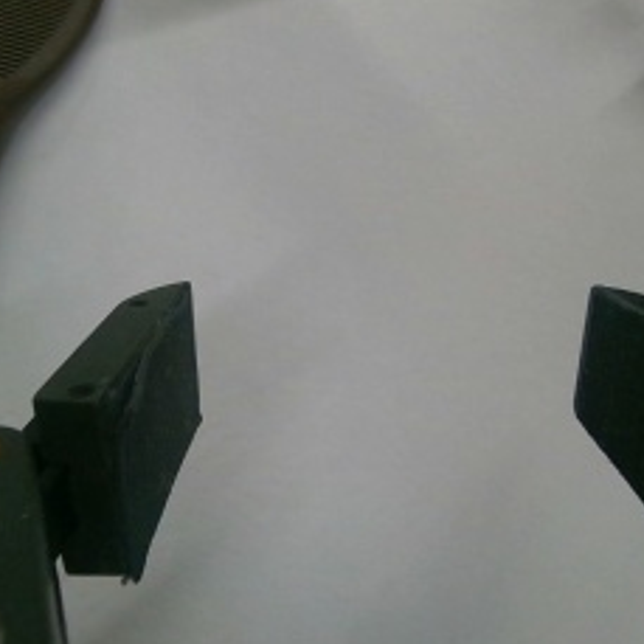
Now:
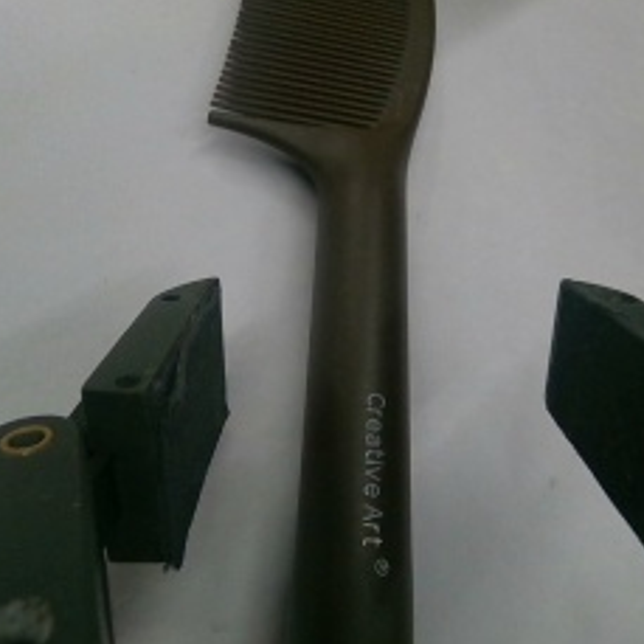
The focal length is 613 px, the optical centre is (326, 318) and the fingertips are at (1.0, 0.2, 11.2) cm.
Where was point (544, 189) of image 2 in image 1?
[177, 150]
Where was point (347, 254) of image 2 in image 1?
out of view
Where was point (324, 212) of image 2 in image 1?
out of view
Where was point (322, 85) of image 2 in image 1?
out of view
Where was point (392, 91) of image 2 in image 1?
[32, 54]
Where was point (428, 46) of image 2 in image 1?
[80, 30]
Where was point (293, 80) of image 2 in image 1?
out of view
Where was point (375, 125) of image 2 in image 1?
[3, 79]
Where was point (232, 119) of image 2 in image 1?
out of view
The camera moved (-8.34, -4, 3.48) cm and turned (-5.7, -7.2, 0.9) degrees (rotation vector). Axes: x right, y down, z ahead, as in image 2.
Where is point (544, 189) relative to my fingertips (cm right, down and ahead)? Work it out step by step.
Match in image 1: (177, 150)
Lens distortion: small
Corrected for the turn = (177, 150) rotated by (5.7, 7.2, -0.9) degrees = (250, 89)
Shift in x = 250 - 544 = -294 px
Pixels from centre = 250 - 326 = -76 px
Depth = (focal length · move right - pixels from centre · move ahead) / shift = (613 · (-8.34) - (-76) · 3.48) / (-294) = (-5112.42 - (-264.48)) / (-294) = -4847.94 / (-294) = 16.5 cm
Right of the camera = (x - centre x) · depth / focal length = (544 - 326) · 16.5 / 613 = 5.9 cm
Down from the camera = (y - centre y) · depth / focal length = (189 - 318) · 16.5 / 613 = -3.5 cm
From the fingertips = (right, down, depth) - fingertips = (5.9, -3.5, 16.5) - (1.0, 0.2, 11.2) = (4.9, -3.7, 5.3) cm
Between the fingers? no
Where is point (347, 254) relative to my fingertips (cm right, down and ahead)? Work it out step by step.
Match in image 1: out of view, so can't triangulate
Depth ≈ 12.0 cm
Right of the camera = (x - centre x) · depth / focal length = (347 - 326) · 12.0 / 613 = 0.4 cm
Down from the camera = (y - centre y) · depth / focal length = (254 - 318) · 12.0 / 613 = -1.3 cm
From the fingertips = (right, down, depth) - fingertips = (0.4, -1.3, 12.0) - (1.0, 0.2, 11.2) = (-0.6, -1.5, 0.8) cm
Between the fingers? maybe
